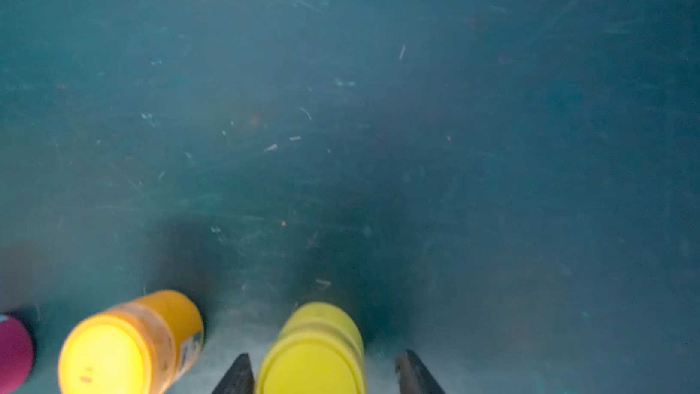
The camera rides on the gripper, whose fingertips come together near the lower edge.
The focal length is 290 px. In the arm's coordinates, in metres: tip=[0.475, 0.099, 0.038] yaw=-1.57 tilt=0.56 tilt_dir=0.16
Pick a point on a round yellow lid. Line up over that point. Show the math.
Round yellow lid: pixel (106, 356)
Spot straight below the gripper: (322, 373)
Gap right in the picture: about -0.067 m
Gap up in the picture: about 0.007 m
Picture right, in the arm's axes = (cos(yaw), sin(yaw)) = (cos(-1.57), sin(-1.57)) = (0.001, -1.000)
Picture up, in the arm's axes = (-sin(yaw), cos(yaw)) = (1.000, 0.001)
Move = gap right * picture right + gap up * picture up = -0.067 * (0.001, -1.000) + 0.007 * (1.000, 0.001) = (0.007, 0.067) m
New position = tip + move = (0.475, 0.099) + (0.007, 0.067) = (0.482, 0.166) m
Length of the move = sqrt(0.007^2 + 0.067^2) = 0.067 m
Lined up to begin with (within 0.02 m)? 0.067 >= 0.02, so no
